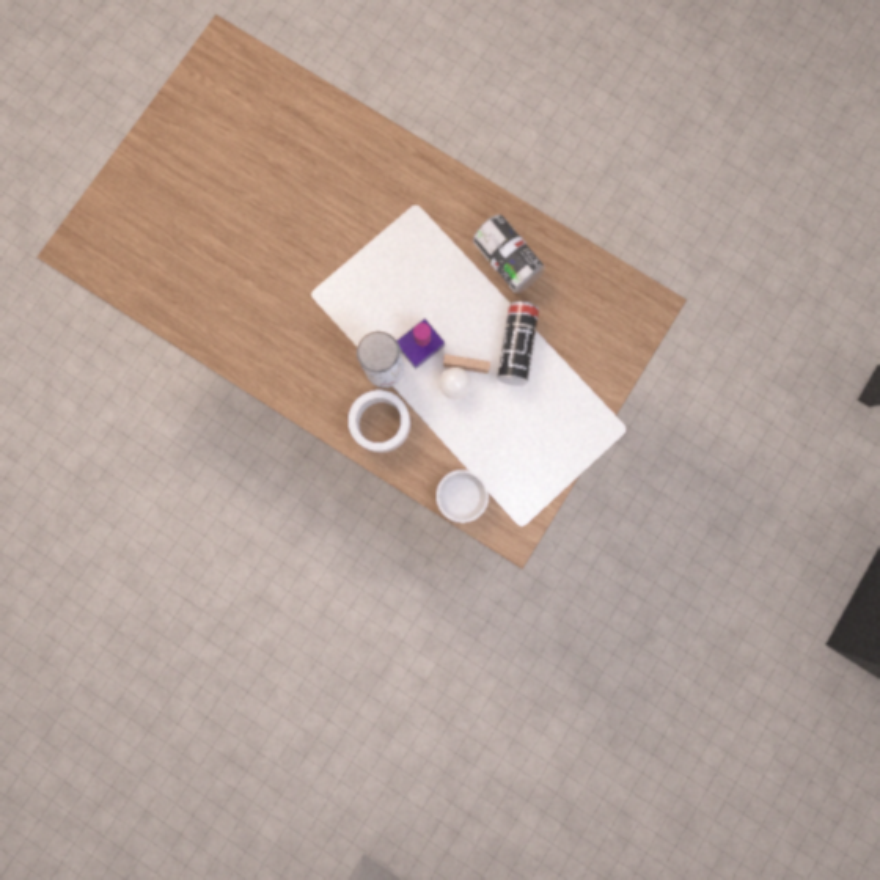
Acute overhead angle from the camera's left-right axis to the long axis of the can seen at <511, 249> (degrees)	52
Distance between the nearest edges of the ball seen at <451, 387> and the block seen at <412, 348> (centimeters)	3.9
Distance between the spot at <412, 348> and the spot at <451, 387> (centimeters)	10.1
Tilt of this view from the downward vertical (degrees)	6
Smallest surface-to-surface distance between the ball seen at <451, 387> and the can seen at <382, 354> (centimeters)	6.4
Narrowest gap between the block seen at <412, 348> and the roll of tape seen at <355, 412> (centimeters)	6.2
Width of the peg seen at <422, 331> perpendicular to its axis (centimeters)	2.8
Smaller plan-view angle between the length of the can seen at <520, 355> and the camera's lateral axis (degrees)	80
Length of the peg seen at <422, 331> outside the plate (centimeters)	4.2
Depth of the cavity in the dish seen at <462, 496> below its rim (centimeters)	3.3
